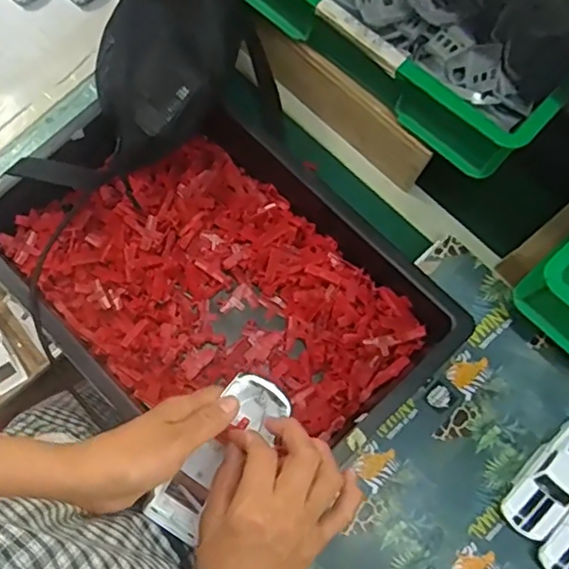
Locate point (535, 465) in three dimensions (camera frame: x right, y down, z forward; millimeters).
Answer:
(254, 189, 649)

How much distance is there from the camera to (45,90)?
2.394ft

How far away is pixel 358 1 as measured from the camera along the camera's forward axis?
0.594 m

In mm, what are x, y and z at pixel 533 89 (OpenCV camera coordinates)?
(233, -184, 631)

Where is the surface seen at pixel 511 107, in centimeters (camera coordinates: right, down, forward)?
(21.3, -16.8, 62.7)

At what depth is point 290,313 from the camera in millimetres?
667

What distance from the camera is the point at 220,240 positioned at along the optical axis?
68.0cm

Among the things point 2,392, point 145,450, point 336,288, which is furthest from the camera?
point 2,392

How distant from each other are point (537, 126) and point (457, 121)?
68 millimetres

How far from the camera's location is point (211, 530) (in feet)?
1.261

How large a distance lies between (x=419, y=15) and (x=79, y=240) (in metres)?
0.412

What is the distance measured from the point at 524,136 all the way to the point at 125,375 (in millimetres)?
448

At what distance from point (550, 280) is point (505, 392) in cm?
15.9

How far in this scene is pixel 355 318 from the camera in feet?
2.145

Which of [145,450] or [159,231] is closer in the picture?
[145,450]

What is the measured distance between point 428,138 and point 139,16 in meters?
0.325

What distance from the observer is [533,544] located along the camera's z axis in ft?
2.106

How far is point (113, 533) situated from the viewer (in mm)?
352

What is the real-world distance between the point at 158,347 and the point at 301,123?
316 mm

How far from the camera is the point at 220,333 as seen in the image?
2.175 feet

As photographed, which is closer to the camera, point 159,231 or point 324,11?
point 324,11

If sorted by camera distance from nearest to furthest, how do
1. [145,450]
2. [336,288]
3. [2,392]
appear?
[145,450]
[336,288]
[2,392]

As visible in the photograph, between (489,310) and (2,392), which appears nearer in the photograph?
(489,310)
